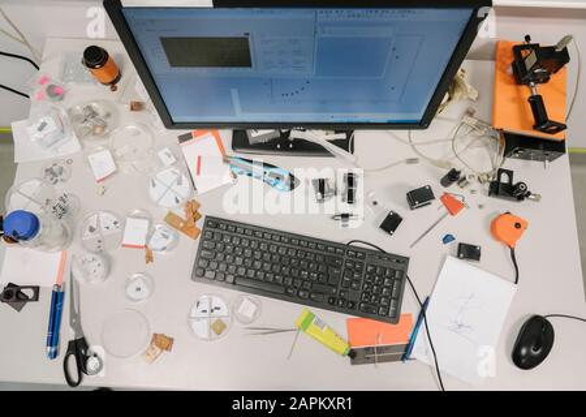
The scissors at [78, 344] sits 130.8 centimetres from the camera.
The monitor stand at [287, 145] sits 144.3 centimetres from the camera.
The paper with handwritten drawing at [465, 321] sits 133.2 centimetres from the camera.
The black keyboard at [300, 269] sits 134.7 centimetres from the camera.
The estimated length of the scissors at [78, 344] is 21.4 centimetres.
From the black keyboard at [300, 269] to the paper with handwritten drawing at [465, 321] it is 36.2 centimetres.
